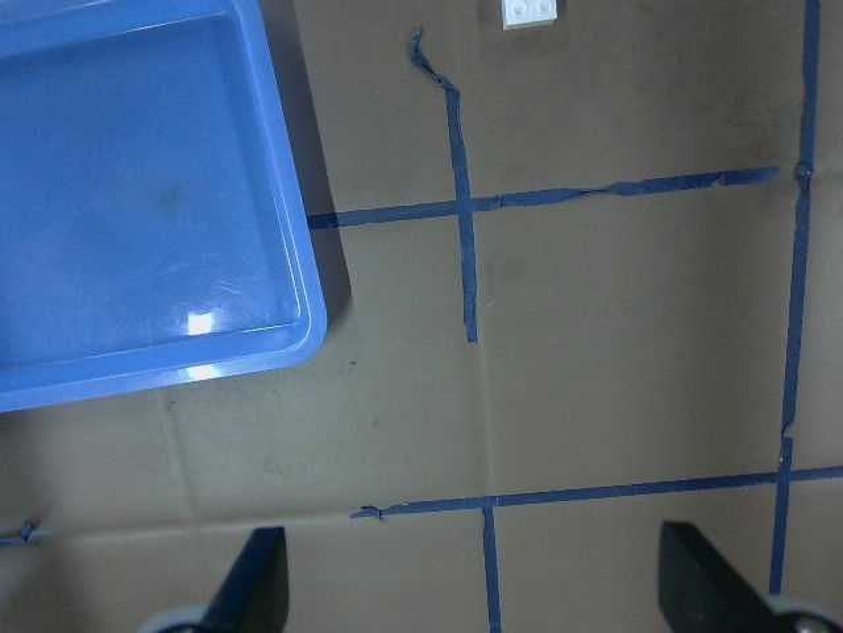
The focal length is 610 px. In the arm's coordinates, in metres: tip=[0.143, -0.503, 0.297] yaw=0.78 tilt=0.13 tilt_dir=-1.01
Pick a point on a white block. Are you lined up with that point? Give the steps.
White block: pixel (528, 19)
Where the gripper would land: (452, 307)
Error right in the image ≈ 0.050 m
Error up in the image ≈ 0.191 m
Image right, in the arm's axes = (cos(yaw), sin(yaw)) = (cos(0.78), sin(0.78)) = (0.711, 0.703)
Image up, in the arm's axes = (-sin(yaw), cos(yaw)) = (-0.703, 0.711)
Move = error right × image right + error up × image up = 0.050 × (0.711, 0.703) + 0.191 × (-0.703, 0.711) = (-0.099, 0.171) m
Goal = tip + move = (0.143, -0.503) + (-0.099, 0.171) = (0.044, -0.332) m
Distance to move = √((-0.099)² + 0.171²) = 0.198 m
Lined up (within 0.02 m)? 0.198 ≥ 0.02, so no
